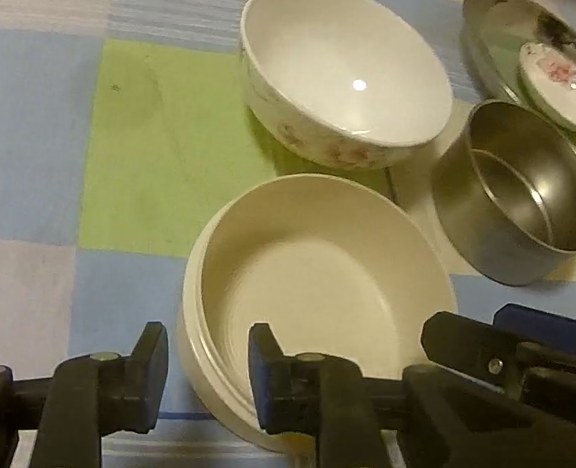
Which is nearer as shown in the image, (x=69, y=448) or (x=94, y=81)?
(x=69, y=448)

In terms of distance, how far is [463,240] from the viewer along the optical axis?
0.30 meters

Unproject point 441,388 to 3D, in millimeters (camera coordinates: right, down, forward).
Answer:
(30, 29, 92)

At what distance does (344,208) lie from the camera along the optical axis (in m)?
0.24

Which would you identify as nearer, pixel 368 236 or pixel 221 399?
pixel 221 399

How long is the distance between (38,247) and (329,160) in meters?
0.15

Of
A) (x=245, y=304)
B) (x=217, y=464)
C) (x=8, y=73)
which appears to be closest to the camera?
(x=217, y=464)

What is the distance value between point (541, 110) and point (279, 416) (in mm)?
408

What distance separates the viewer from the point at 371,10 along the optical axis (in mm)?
301

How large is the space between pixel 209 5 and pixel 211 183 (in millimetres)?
157

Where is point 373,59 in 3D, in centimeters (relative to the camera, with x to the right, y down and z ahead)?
(5.5, -10.6, 30.5)

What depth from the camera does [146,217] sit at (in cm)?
24.9

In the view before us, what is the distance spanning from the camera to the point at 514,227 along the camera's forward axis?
0.857 feet

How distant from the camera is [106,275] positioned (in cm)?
22.8

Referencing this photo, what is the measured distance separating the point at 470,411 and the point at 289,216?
0.16 m

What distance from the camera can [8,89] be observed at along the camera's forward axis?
25.6 centimetres

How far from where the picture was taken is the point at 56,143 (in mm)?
250

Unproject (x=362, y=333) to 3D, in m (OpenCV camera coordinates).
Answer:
(0.035, 0.046, 0.234)

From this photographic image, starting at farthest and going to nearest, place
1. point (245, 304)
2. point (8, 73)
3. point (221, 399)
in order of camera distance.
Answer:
point (8, 73) → point (245, 304) → point (221, 399)

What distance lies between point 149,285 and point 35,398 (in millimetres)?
145

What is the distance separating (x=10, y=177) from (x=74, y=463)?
0.21 meters

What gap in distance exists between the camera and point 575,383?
0.400ft

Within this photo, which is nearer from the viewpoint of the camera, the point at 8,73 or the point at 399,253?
the point at 399,253
